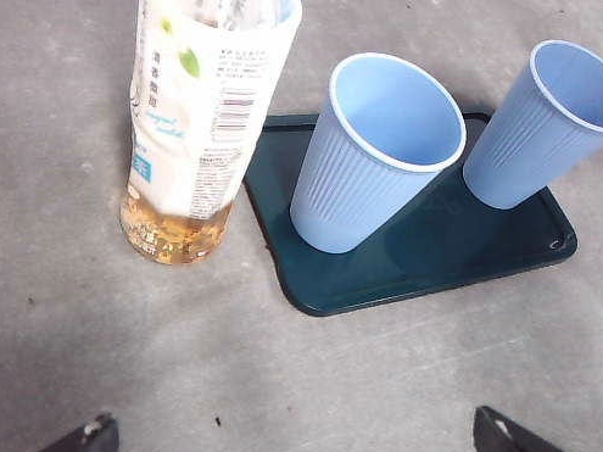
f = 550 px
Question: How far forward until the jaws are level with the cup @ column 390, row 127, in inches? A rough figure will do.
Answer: 10

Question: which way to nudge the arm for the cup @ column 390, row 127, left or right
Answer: right

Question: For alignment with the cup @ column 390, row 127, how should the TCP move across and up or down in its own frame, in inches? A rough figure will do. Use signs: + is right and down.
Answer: 2, -2

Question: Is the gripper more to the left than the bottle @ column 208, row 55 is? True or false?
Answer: false

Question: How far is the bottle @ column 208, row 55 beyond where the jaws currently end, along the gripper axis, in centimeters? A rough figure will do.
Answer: 13

